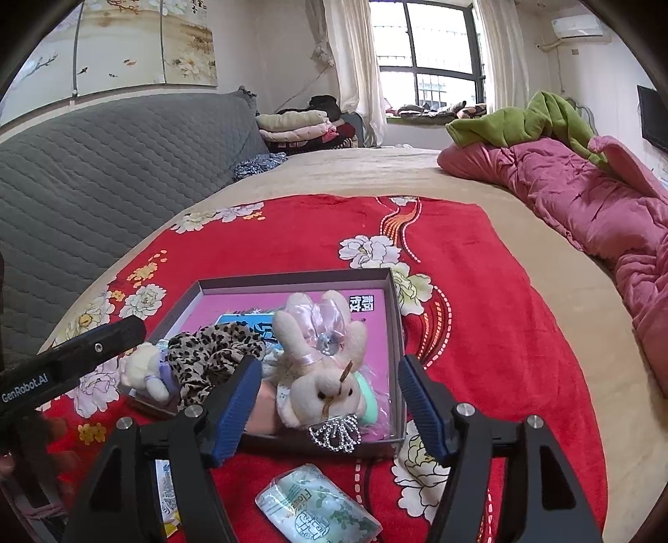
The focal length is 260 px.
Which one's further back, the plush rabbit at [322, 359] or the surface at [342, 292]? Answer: the surface at [342, 292]
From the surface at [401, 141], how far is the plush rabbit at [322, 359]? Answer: 280.3 centimeters
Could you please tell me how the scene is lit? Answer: Bright, with daylight from a window
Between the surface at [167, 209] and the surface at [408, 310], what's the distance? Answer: 92.7 centimeters
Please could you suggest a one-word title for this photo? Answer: Bedroom
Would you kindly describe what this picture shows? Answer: A black gripper with blue pads reaches toward a box of soft toys and accessories on a red floral cloth spread over a bed.
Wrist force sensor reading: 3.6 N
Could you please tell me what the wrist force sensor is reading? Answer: 3.6 N
